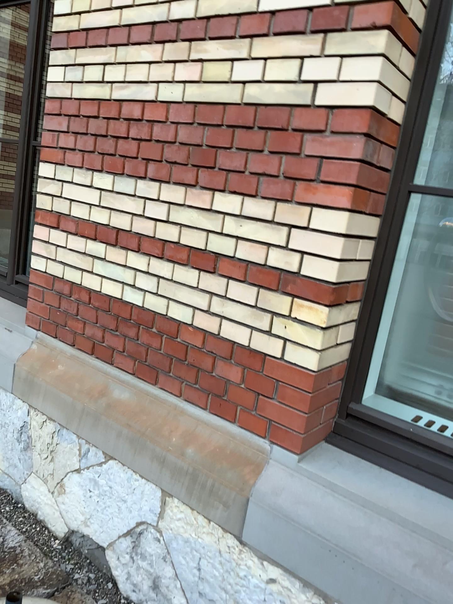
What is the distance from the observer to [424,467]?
158 centimetres

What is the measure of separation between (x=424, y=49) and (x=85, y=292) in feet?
5.19

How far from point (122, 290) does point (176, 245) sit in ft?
1.16

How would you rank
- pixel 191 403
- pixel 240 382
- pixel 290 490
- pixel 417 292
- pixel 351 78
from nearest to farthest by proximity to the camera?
1. pixel 351 78
2. pixel 290 490
3. pixel 240 382
4. pixel 191 403
5. pixel 417 292

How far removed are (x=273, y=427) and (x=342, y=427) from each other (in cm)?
27

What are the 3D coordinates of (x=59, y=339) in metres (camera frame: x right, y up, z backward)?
(-0.78, -0.21, -2.35)

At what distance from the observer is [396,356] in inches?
87.2

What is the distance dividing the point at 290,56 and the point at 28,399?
185 centimetres

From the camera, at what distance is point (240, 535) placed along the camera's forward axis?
1.63 m

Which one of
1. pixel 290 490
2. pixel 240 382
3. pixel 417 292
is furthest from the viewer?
pixel 417 292

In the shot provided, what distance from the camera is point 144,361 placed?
6.56ft

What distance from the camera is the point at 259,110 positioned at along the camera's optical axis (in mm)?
1595

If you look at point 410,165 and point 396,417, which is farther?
point 396,417

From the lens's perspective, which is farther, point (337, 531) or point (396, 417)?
point (396, 417)

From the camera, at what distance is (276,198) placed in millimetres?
1576

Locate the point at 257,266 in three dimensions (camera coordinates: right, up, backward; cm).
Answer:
(10, 9, -165)

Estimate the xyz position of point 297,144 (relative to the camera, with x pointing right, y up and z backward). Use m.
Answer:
(0.22, 0.46, -1.52)

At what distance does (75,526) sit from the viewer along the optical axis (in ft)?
7.19

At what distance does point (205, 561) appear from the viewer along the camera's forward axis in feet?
5.70

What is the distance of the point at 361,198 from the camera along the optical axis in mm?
1506

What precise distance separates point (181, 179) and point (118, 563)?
155cm

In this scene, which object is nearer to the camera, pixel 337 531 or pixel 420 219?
pixel 337 531

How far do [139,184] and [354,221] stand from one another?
879 mm
